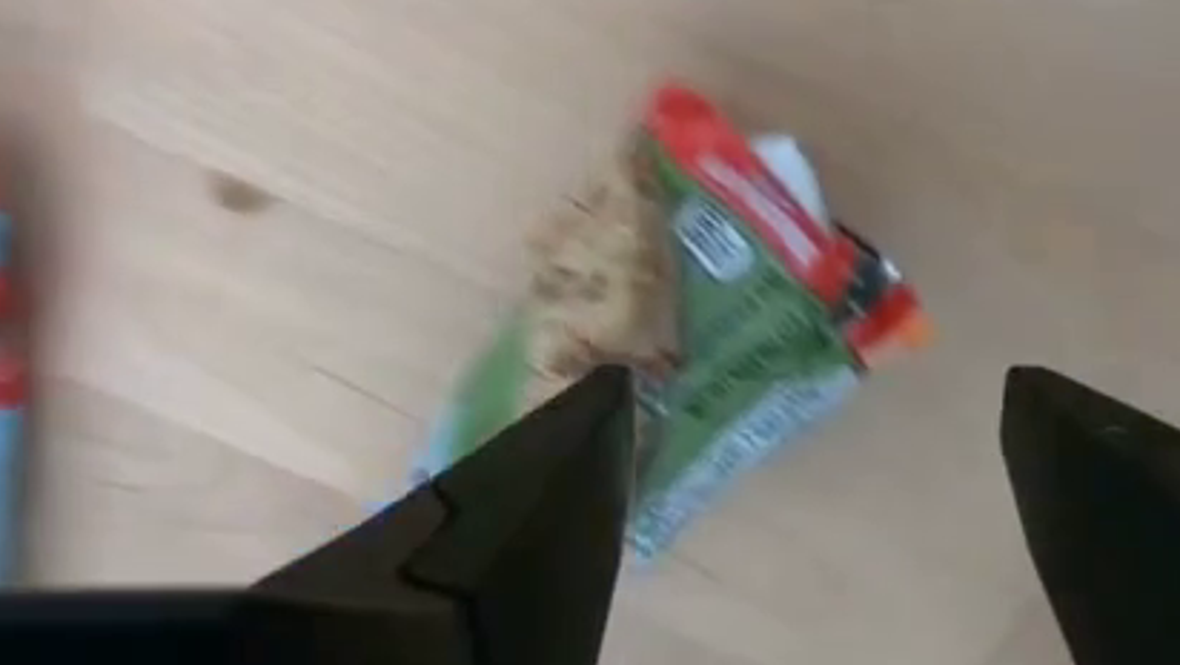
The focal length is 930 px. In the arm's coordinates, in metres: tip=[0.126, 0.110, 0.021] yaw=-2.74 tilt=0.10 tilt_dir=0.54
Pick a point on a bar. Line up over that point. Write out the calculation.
Bar: pixel (728, 342)
Where the gripper would land: (824, 338)
Error right in the picture ≈ -0.013 m
Error up in the picture ≈ -0.002 m
Picture right, in the arm's axes = (cos(yaw), sin(yaw)) = (cos(-2.74), sin(-2.74)) = (-0.920, -0.391)
Picture up, in the arm's axes = (-sin(yaw), cos(yaw)) = (0.391, -0.920)
Move = error right × picture right + error up × picture up = -0.013 × (-0.920, -0.391) + (-0.002) × (0.391, -0.920) = (0.011, 0.007) m
Target = tip + move = (0.126, 0.110) + (0.011, 0.007) = (0.137, 0.117) m
Length of the move = √(0.011² + 0.007²) = 0.013 m
Lined up before moving (within 0.02 m)? 0.013 < 0.02, so yes
